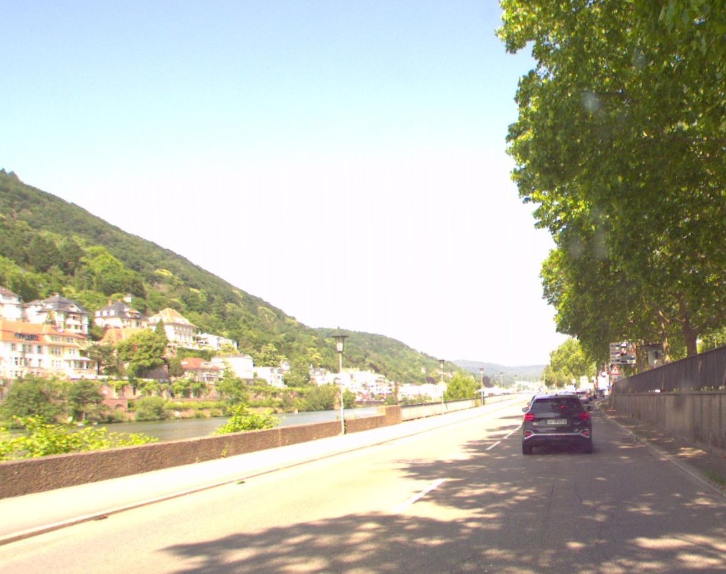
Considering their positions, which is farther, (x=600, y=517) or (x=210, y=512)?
(x=210, y=512)

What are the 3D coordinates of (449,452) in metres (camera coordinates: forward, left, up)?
(16.57, -2.30, -4.38)

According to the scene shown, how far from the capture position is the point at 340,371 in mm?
27635

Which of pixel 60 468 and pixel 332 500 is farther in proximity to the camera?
pixel 60 468

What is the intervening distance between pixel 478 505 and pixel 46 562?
185 inches

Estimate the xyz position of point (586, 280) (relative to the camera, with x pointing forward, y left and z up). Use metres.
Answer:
(31.18, -11.59, 0.62)

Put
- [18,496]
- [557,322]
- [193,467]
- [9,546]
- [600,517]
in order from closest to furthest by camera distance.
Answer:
[600,517]
[9,546]
[18,496]
[193,467]
[557,322]

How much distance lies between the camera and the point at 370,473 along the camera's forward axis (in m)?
12.8

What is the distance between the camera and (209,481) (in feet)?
44.1

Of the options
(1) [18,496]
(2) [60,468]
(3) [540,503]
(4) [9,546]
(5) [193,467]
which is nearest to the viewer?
(3) [540,503]

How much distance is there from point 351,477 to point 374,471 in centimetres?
80

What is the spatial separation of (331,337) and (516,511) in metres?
20.8

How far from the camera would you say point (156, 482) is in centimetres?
1380

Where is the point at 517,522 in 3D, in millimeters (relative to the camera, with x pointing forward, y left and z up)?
(6807, -1735, -2688)

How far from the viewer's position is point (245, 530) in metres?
7.84

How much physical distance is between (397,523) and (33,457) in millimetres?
10534

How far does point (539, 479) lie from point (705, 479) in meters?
2.85

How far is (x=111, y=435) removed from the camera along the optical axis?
17.9m

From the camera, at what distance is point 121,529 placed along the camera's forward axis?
8.91 meters

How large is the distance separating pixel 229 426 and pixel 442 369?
86.6 feet

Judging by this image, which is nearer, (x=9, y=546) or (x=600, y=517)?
(x=600, y=517)

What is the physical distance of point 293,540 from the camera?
22.4ft

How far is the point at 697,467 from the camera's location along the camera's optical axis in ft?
32.2
